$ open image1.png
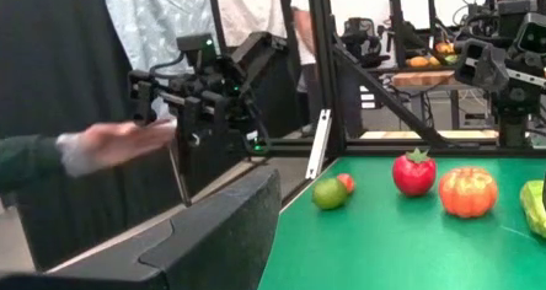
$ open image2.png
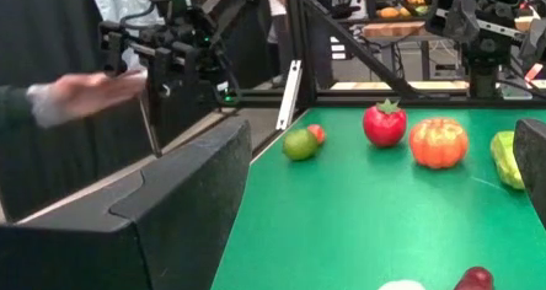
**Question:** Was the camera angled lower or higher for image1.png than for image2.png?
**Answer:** higher

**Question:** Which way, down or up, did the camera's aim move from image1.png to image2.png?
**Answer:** down

